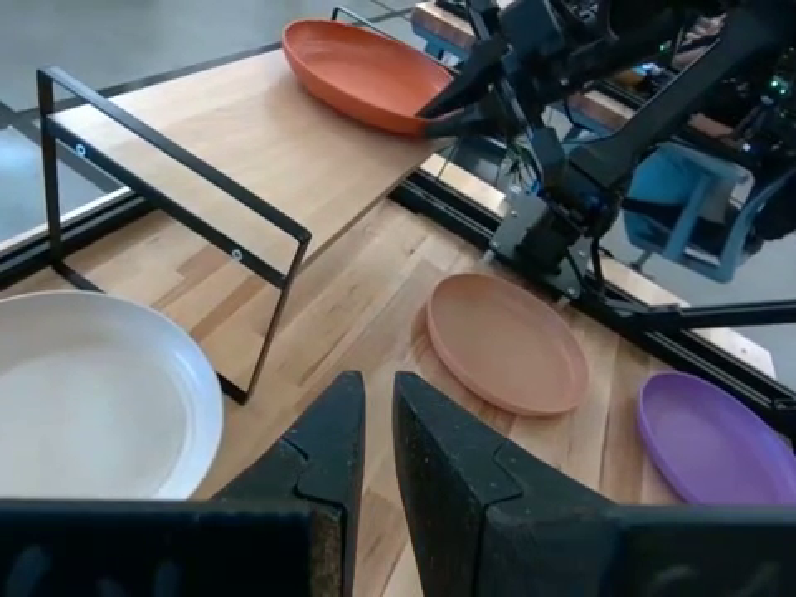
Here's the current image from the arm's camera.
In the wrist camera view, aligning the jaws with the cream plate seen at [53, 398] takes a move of 21cm left and 13cm down.
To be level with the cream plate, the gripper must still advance 23cm.
